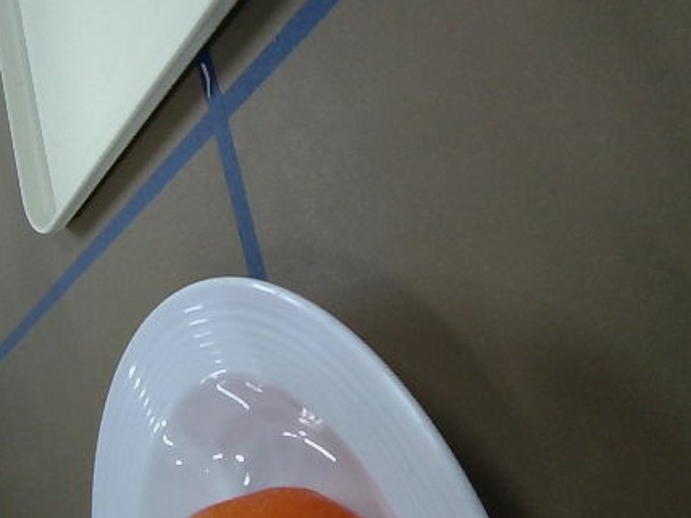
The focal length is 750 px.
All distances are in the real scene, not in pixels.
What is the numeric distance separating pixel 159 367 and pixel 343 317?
0.240ft

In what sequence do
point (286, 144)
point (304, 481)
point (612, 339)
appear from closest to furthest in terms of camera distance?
point (612, 339) → point (304, 481) → point (286, 144)

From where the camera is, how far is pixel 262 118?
0.26 m

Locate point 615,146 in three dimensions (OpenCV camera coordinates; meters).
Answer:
(0.058, -0.024, 0.164)

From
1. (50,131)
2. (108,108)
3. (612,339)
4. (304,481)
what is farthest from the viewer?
(50,131)

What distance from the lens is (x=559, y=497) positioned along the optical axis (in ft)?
0.58

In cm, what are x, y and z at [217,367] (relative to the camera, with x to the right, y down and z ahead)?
(-4.1, 3.5, 23.6)

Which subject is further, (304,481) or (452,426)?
(304,481)

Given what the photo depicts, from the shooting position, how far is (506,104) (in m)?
0.18

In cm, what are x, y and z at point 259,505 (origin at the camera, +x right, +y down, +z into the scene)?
(-2.4, 6.9, 20.7)

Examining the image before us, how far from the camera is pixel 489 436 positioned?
19.2 centimetres

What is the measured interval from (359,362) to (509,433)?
0.143 ft

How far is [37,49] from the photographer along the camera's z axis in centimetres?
43.5

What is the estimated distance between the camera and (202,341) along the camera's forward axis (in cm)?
23.7

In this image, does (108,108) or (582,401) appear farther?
(108,108)

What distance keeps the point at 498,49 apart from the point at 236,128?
0.391ft

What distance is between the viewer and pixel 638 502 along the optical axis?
0.16 meters

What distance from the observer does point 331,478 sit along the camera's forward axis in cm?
21.6

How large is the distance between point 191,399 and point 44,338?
0.24 meters

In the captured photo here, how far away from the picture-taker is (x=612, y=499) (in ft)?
0.55

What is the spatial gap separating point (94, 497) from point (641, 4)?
0.27 metres

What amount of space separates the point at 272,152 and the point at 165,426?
0.350 ft

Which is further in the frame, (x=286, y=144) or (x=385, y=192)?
(x=286, y=144)
